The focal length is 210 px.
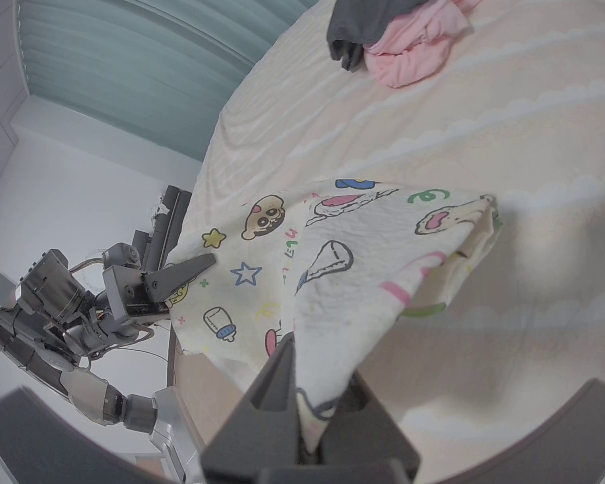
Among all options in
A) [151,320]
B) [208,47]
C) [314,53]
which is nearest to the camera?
[151,320]

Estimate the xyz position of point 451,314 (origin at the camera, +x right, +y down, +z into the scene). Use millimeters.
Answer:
(105, 53, 124)

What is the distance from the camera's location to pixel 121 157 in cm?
177.3

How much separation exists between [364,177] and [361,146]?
0.043 m

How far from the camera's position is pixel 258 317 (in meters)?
0.179

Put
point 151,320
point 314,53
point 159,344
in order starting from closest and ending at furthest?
point 151,320 < point 314,53 < point 159,344

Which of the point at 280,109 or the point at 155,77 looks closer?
the point at 280,109

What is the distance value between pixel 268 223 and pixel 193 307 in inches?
4.36

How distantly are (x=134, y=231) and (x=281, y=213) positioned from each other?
105.08 inches

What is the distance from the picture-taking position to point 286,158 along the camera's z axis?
13.57 inches

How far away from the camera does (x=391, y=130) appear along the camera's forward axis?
0.626ft

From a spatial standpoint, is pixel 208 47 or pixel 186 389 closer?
pixel 208 47

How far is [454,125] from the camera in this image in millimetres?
140

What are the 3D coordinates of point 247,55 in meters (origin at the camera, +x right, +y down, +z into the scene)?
(-0.403, -1.335, 1.109)

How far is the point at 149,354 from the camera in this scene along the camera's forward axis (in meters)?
2.020

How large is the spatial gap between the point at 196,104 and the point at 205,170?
1.200 meters

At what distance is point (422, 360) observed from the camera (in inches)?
5.11

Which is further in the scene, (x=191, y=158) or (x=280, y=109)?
(x=191, y=158)

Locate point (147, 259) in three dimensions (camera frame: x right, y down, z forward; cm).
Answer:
(-177.6, 22.7, 202.9)

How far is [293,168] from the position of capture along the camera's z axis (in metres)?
0.318

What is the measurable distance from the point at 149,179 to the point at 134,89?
107.1 centimetres

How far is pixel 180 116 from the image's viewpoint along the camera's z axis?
5.387ft

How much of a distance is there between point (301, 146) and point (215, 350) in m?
0.308
